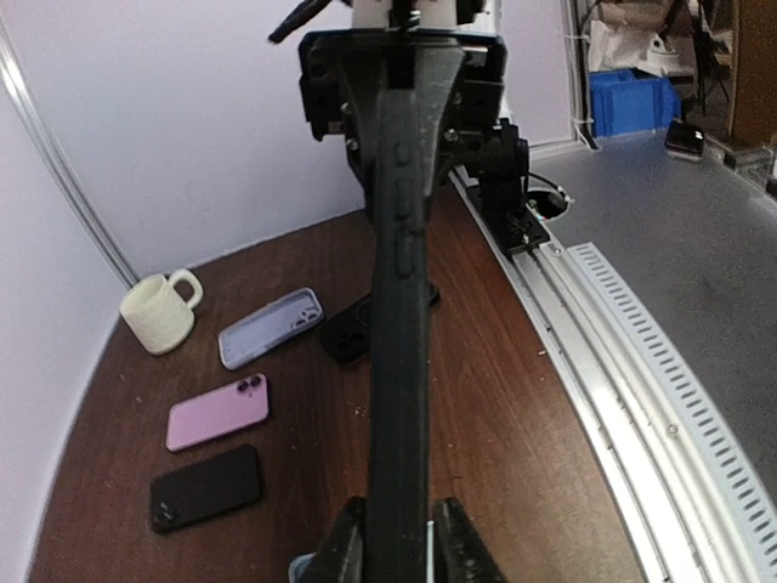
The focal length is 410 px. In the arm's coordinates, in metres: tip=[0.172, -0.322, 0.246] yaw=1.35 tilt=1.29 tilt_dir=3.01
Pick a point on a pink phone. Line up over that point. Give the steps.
Pink phone: pixel (236, 406)
Spot straight below the gripper: (404, 516)
Error right in the picture ≈ -0.266 m
Error up in the picture ≈ 0.216 m
Picture right, in the arm's axes = (cos(yaw), sin(yaw)) = (cos(1.35), sin(1.35)) = (0.219, 0.976)
Picture up, in the arm's axes = (-sin(yaw), cos(yaw)) = (-0.976, 0.219)
Move = error right · picture right + error up · picture up = -0.266 · (0.219, 0.976) + 0.216 · (-0.976, 0.219) = (-0.269, -0.212) m
New position = tip + move = (0.172, -0.322) + (-0.269, -0.212) = (-0.097, -0.534) m
Distance to move = √((-0.269)² + (-0.212)²) = 0.342 m
Lined up before the move (within 0.02 m)? 0.342 ≥ 0.02, so no
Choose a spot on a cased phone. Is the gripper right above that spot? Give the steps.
Cased phone: pixel (344, 334)
Spot straight below the gripper: (404, 516)
Error right in the picture ≈ -0.136 m
Error up in the picture ≈ 0.300 m
Picture right, in the arm's axes = (cos(yaw), sin(yaw)) = (cos(1.35), sin(1.35)) = (0.219, 0.976)
Picture up, in the arm's axes = (-sin(yaw), cos(yaw)) = (-0.976, 0.219)
Move = error right · picture right + error up · picture up = -0.136 · (0.219, 0.976) + 0.300 · (-0.976, 0.219) = (-0.323, -0.067) m
New position = tip + move = (0.172, -0.322) + (-0.323, -0.067) = (-0.151, -0.389) m
Distance to move = √((-0.323)² + (-0.067)²) = 0.330 m
Lined up (within 0.02 m)? 0.330 ≥ 0.02, so no
